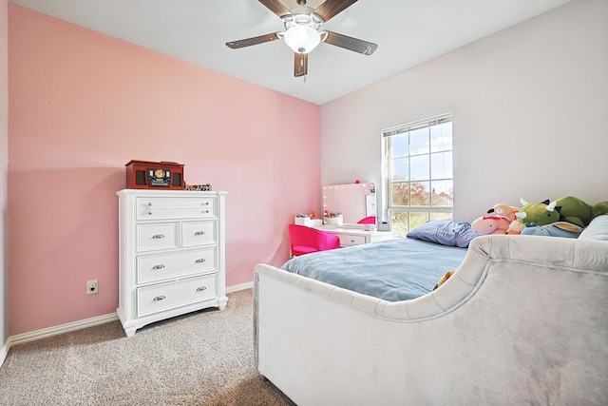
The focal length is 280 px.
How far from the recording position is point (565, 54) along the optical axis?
7.07ft

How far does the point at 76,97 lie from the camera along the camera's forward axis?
7.84ft

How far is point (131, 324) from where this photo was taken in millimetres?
2215

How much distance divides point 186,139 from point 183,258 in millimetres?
1287

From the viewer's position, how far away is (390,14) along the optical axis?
2.24 metres

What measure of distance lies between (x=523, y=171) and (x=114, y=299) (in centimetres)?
380

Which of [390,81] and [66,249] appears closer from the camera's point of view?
[66,249]

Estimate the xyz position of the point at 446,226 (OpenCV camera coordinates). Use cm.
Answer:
(122, 20, 237)

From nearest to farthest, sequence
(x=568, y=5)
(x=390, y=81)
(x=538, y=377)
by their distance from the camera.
1. (x=538, y=377)
2. (x=568, y=5)
3. (x=390, y=81)

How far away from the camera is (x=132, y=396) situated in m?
1.52

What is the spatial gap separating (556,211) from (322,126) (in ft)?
10.1

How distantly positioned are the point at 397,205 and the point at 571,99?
181 centimetres

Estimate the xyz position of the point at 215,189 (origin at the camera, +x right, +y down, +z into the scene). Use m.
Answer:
(-1.02, -0.15, 3.20)

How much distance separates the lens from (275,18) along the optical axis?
7.54 ft

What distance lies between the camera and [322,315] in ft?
3.94

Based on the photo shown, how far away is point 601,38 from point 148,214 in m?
3.69

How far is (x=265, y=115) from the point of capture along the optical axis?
144 inches

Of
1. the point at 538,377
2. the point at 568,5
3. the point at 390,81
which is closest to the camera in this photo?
the point at 538,377

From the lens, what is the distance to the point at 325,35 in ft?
6.63

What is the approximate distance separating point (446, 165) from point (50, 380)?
363 centimetres

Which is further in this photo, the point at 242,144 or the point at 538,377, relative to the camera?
the point at 242,144

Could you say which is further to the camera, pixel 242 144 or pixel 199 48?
pixel 242 144

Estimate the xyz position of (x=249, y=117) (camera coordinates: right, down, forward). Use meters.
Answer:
(-0.69, -1.08, 3.50)
